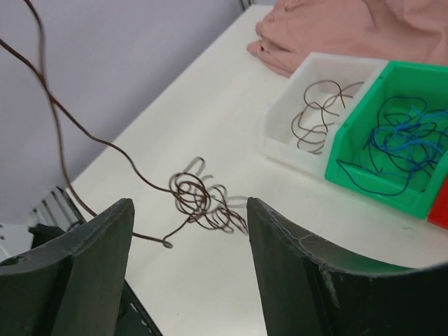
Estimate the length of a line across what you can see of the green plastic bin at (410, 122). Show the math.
Physical size ≈ 18.4 cm
Edge pixels: (369, 196), (443, 66)
Apparent size = √((443 − 369)² + (196 − 66)²) = 150 px
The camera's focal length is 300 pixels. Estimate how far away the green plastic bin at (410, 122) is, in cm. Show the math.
Distance from the camera = focal length × physical size / apparent size = 300 × 18.4 / 150 = 36.8 cm
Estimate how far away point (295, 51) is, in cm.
59.4
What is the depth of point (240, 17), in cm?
81.8
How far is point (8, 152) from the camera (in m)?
0.658
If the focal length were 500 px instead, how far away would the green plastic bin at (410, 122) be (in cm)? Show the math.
Distance from the camera = focal length × physical size / apparent size = 500 × 18.4 / 150 = 61.3 cm
